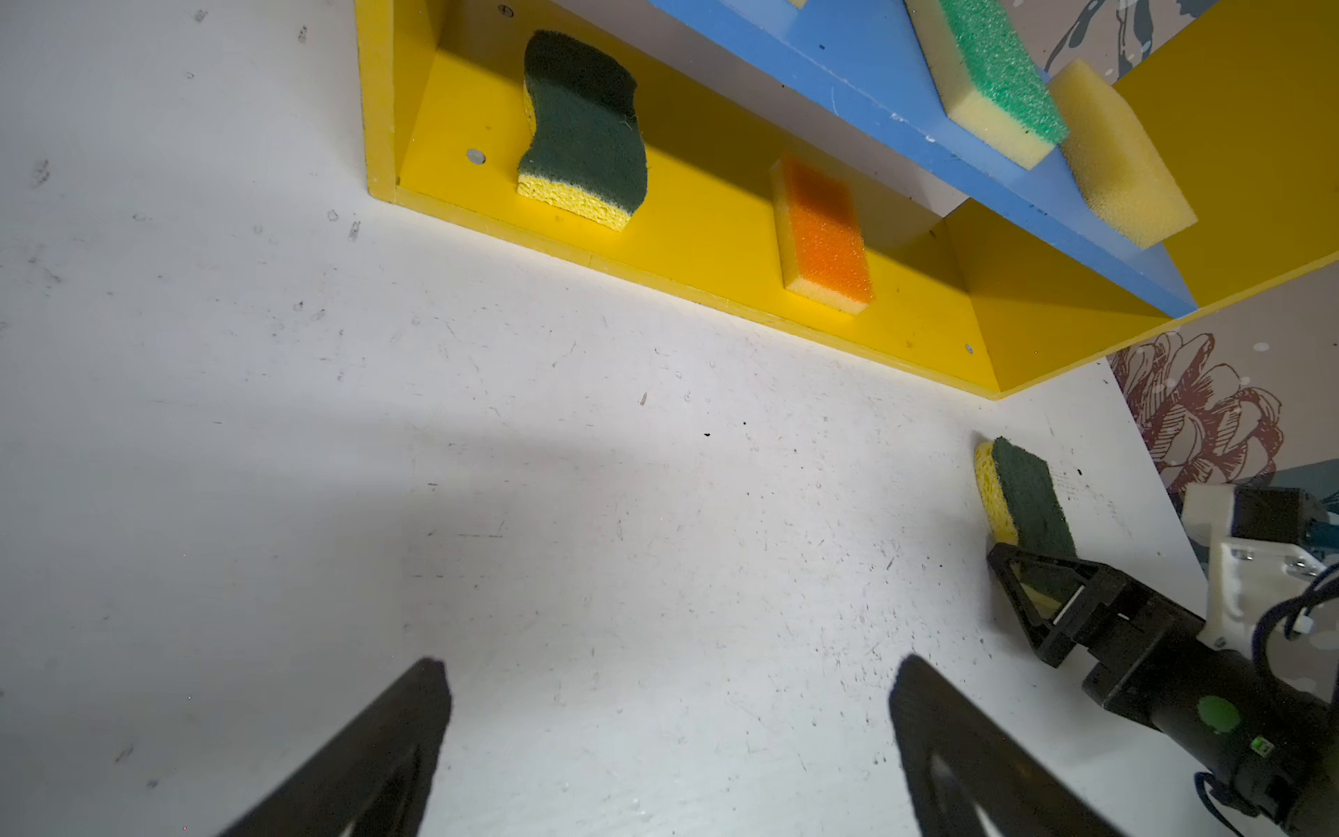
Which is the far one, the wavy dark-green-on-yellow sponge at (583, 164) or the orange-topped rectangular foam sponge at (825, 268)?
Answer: The orange-topped rectangular foam sponge.
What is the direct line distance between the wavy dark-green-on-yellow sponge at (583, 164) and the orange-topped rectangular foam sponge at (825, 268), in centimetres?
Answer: 18 cm.
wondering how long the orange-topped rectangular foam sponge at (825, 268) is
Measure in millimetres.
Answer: 111 mm.
